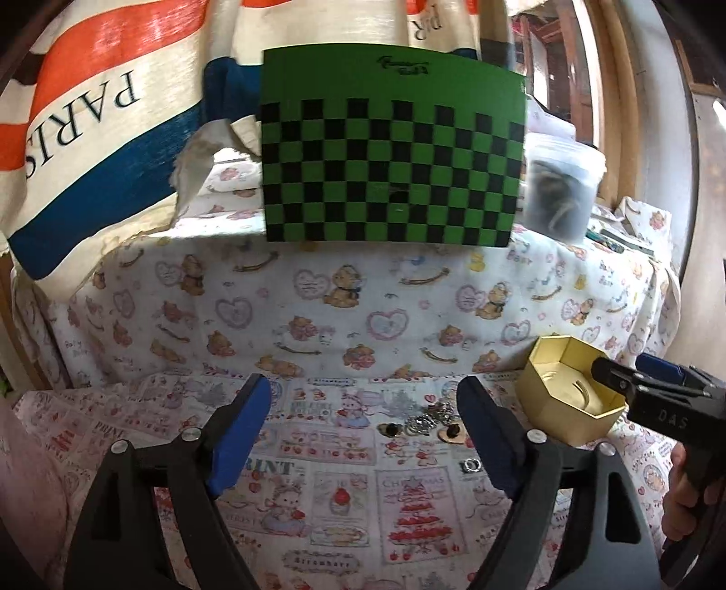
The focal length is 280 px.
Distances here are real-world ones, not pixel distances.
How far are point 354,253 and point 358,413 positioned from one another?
131 mm

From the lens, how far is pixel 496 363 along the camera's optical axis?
265 mm

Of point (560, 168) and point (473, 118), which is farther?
point (560, 168)

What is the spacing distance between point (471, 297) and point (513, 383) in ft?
0.370

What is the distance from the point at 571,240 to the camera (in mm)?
220

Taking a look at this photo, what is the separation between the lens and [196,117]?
0.166 m

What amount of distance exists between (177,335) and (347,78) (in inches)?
10.38

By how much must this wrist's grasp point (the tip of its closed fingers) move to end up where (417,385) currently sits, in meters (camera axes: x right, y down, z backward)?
(0.054, 0.044, -0.123)

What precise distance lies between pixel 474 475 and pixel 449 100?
256 mm

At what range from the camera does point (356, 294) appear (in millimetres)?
220

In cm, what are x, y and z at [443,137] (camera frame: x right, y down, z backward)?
(5.0, -10.1, -14.4)

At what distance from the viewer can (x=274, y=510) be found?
0.137 m

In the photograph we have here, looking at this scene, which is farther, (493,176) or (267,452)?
(267,452)

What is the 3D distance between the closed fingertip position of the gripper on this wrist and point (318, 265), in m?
0.103

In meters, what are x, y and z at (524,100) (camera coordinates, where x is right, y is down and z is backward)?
(0.110, -0.136, -0.126)

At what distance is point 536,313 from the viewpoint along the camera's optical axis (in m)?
0.239

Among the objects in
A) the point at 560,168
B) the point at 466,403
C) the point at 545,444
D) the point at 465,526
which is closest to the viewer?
the point at 545,444

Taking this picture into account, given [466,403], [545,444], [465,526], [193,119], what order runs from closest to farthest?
[545,444] < [466,403] < [465,526] < [193,119]

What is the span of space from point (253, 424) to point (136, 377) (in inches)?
11.13

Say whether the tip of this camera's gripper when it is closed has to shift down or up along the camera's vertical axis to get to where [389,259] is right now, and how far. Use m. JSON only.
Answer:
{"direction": "up", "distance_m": 0.068}

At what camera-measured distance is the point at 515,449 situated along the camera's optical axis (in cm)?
6.2

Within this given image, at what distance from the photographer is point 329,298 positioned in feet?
0.723

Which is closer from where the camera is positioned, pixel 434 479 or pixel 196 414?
pixel 434 479

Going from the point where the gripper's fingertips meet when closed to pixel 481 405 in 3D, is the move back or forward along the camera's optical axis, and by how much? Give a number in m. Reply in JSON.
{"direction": "back", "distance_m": 0.045}

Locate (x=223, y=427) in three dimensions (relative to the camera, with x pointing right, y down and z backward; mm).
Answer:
(-42, 38, -71)

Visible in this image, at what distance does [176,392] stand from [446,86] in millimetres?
339

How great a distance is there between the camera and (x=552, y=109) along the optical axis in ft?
2.306
